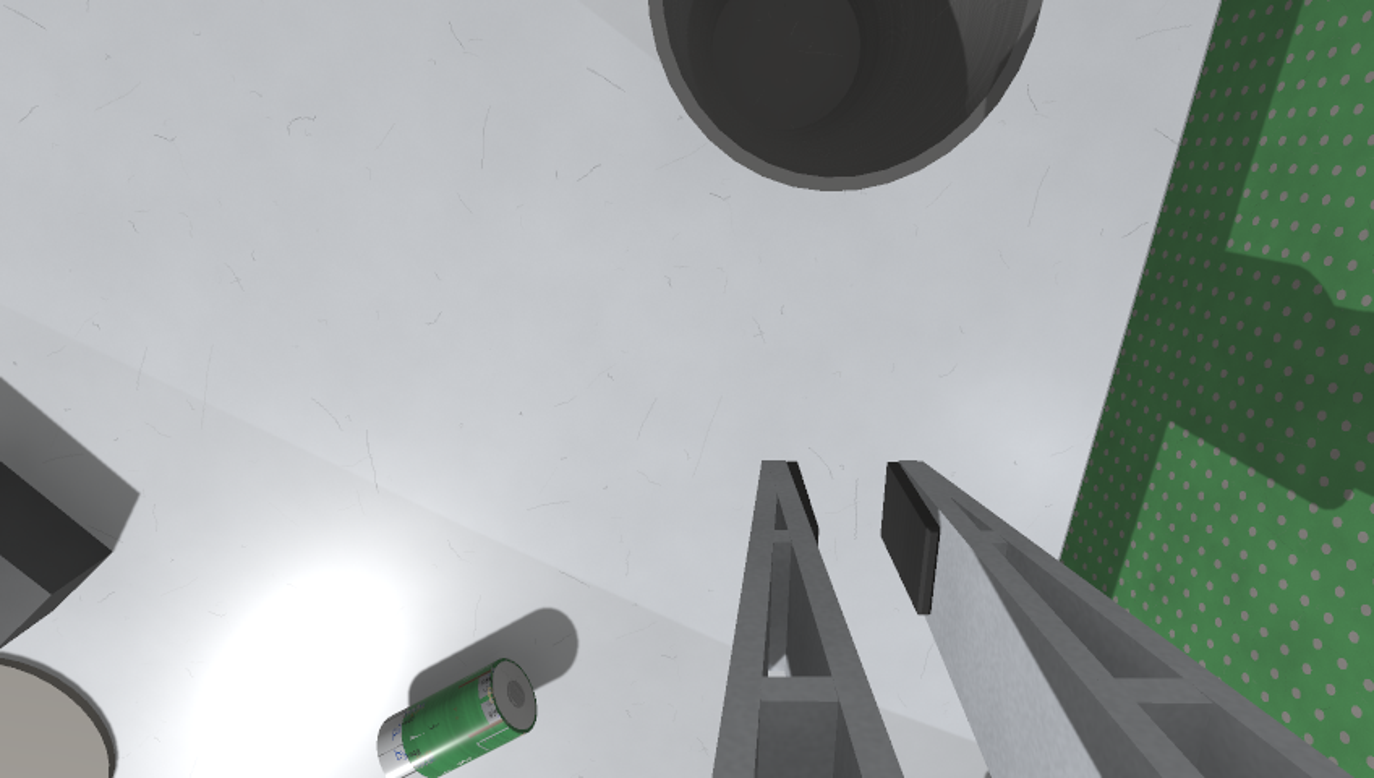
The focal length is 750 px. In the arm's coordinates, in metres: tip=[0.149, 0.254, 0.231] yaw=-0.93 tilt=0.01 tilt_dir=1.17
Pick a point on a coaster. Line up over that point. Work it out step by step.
Coaster: at (49, 728)
Where the gripper would land: (759, 299)
Offset right in the picture ~ -0.325 m
Offset up in the picture ~ -0.203 m
Picture right, in the arm's axes = (cos(yaw), sin(yaw)) = (cos(-0.93), sin(-0.93)) = (0.598, -0.802)
Picture up, in the arm's axes = (-sin(yaw), cos(yaw)) = (0.802, 0.598)
Move = offset right * picture right + offset up * picture up = -0.325 * (0.598, -0.802) + (-0.203) * (0.802, 0.598) = (-0.357, 0.139) m
New position = tip + move = (0.149, 0.254) + (-0.357, 0.139) = (-0.208, 0.393) m
Length of the move = sqrt((-0.357)**2 + 0.139**2) = 0.383 m
Lined up before the move (within 0.02 m)? 0.383 >= 0.02, so no
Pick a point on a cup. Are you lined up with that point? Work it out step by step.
Cup: at (840, 80)
Where the gripper would land: (759, 299)
Offset right in the picture ~ 0.025 m
Offset up in the picture ~ 0.077 m
Picture right, in the arm's axes = (cos(yaw), sin(yaw)) = (cos(-0.93), sin(-0.93)) = (0.598, -0.802)
Picture up, in the arm's axes = (-sin(yaw), cos(yaw)) = (0.802, 0.598)
Move = offset right * picture right + offset up * picture up = 0.025 * (0.598, -0.802) + 0.077 * (0.802, 0.598) = (0.077, 0.026) m
New position = tip + move = (0.149, 0.254) + (0.077, 0.026) = (0.226, 0.280) m
Length of the move = sqrt(0.077**2 + 0.026**2) = 0.081 m
Lined up (within 0.02 m)? 0.081 >= 0.02, so no
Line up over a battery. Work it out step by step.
Battery: at (459, 723)
Where the gripper would land: (759, 299)
Offset right in the picture ~ -0.122 m
Offset up in the picture ~ -0.174 m
Picture right, in the arm's axes = (cos(yaw), sin(yaw)) = (cos(-0.93), sin(-0.93)) = (0.598, -0.802)
Picture up, in the arm's axes = (-sin(yaw), cos(yaw)) = (0.802, 0.598)
Move = offset right * picture right + offset up * picture up = -0.122 * (0.598, -0.802) + (-0.174) * (0.802, 0.598) = (-0.213, -0.006) m
New position = tip + move = (0.149, 0.254) + (-0.213, -0.006) = (-0.064, 0.248) m
Length of the move = sqrt((-0.213)**2 + (-0.006)**2) = 0.213 m
Lined up before the move (within 0.02 m)? 0.213 >= 0.02, so no
